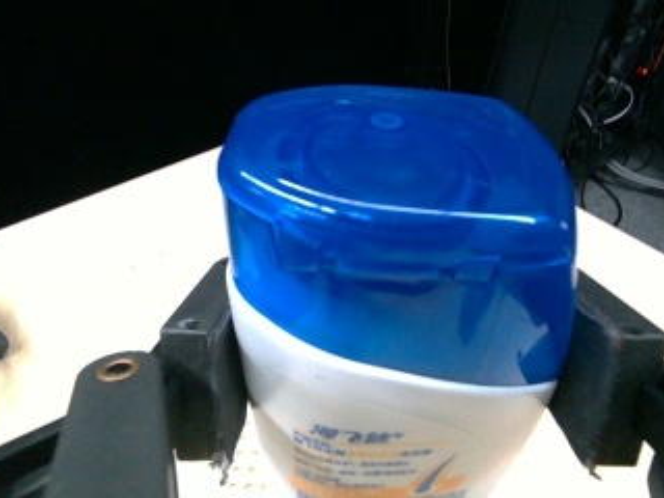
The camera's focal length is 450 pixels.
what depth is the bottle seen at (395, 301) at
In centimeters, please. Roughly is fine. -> Around 6 centimeters
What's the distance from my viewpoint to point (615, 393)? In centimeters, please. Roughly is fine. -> Around 7 centimeters
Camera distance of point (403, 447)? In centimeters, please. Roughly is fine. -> Around 7 centimeters
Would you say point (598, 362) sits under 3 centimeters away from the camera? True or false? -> False
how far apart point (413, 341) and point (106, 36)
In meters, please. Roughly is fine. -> Around 0.82 meters
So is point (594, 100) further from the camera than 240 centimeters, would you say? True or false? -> False
